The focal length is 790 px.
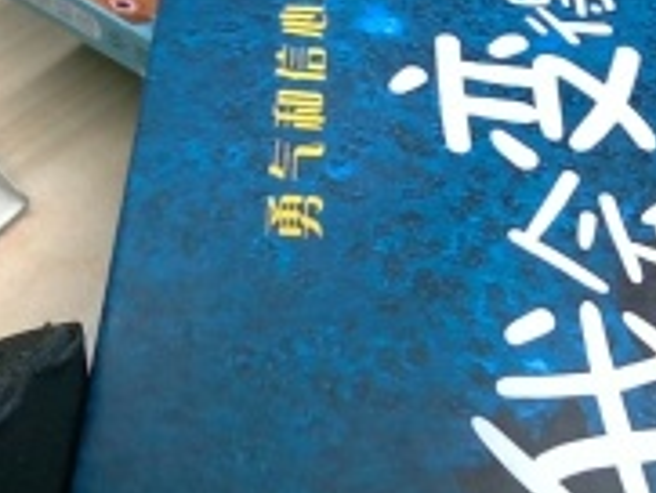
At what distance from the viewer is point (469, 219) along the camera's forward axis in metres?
0.10

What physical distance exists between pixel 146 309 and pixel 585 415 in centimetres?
4.9

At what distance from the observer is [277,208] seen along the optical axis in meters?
0.10

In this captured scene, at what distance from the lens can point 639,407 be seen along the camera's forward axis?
0.274ft

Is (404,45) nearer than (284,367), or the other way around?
(284,367)

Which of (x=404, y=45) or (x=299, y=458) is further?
(x=404, y=45)

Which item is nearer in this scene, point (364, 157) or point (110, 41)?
point (364, 157)

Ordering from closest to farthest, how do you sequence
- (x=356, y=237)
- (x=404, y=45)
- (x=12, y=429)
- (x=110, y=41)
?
(x=12, y=429) → (x=356, y=237) → (x=404, y=45) → (x=110, y=41)

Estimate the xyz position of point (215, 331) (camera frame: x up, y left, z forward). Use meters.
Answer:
(-0.009, 0.012, 0.087)

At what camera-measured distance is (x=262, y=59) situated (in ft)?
0.36

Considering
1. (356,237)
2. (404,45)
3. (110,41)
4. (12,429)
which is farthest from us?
(110,41)

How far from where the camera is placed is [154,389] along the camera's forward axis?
83 millimetres

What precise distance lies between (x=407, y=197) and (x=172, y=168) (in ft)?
0.10

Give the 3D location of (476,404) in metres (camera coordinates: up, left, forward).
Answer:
(-0.017, -0.016, 0.083)

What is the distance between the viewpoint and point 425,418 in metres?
0.08

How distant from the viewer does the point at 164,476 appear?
78mm

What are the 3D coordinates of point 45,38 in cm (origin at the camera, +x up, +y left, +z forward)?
(4.4, 6.0, 17.8)

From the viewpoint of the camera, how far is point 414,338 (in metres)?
0.09

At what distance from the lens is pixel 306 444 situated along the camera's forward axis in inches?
3.15

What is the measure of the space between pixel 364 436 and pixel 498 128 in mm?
48

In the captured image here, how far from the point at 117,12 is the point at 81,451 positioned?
8.1cm

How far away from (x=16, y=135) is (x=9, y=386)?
10.3 centimetres

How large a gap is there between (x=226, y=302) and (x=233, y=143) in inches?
0.92
